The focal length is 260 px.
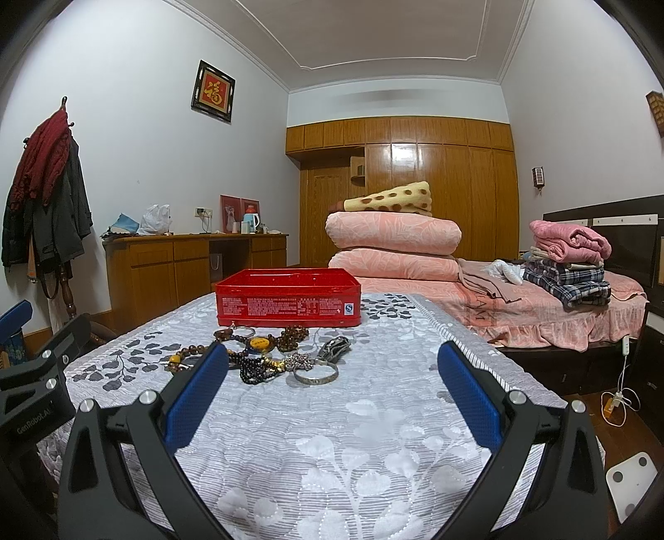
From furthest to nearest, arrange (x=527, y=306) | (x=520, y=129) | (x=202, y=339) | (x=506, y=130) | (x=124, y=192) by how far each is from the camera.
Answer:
1. (x=506, y=130)
2. (x=520, y=129)
3. (x=124, y=192)
4. (x=527, y=306)
5. (x=202, y=339)

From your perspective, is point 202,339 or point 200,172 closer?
point 202,339

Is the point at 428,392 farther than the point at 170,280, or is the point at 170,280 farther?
the point at 170,280

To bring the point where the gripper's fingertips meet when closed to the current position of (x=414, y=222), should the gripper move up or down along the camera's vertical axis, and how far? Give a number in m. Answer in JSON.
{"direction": "up", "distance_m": 0.268}

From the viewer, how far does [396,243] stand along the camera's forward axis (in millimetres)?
1132

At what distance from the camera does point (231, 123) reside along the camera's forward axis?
2.519m

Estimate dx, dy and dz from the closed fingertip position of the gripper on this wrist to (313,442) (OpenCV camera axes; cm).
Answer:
(-1.5, 8.6, 2.6)

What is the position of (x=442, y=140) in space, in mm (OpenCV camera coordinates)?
(1562, -1886, 3058)

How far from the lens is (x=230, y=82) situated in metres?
2.314

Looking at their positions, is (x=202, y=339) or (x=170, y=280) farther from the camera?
(x=170, y=280)

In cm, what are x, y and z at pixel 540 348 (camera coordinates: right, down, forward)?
(81.2, 29.7, 72.1)

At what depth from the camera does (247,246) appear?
8.096ft

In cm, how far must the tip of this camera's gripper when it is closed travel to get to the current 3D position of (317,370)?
16.4

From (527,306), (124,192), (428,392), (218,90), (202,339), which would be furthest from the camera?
(218,90)

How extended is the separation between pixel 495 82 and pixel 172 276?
4983 millimetres

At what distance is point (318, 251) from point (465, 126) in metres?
3.156

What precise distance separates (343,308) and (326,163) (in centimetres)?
420.1

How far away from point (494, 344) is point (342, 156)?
383.5 centimetres

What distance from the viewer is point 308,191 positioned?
14.127ft

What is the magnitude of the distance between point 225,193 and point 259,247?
782mm

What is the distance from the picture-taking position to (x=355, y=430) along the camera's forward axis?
17.0 cm

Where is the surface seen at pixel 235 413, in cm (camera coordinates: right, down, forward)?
(-8.3, 11.9, 18.2)

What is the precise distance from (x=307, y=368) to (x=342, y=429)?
0.108 metres

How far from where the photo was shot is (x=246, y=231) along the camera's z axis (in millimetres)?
2505

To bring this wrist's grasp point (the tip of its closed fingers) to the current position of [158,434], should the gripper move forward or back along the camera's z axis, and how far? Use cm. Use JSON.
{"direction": "back", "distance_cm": 8.2}

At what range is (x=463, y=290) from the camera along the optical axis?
37.48 inches

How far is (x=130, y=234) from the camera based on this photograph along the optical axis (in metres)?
1.300
